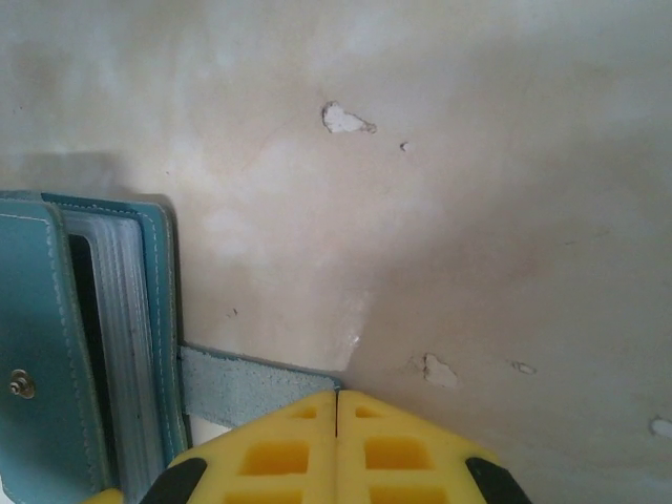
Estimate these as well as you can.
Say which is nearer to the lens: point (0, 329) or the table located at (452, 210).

The table located at (452, 210).

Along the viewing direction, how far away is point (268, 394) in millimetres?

Roughly 106 mm.

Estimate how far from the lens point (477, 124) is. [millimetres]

Roughly 71 mm.

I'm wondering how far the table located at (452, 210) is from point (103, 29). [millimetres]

Roughly 102 mm.

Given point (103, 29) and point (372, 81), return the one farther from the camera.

Point (103, 29).

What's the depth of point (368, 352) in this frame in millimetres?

Roughly 91 mm.

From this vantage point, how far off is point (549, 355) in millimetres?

Roughly 73 mm.

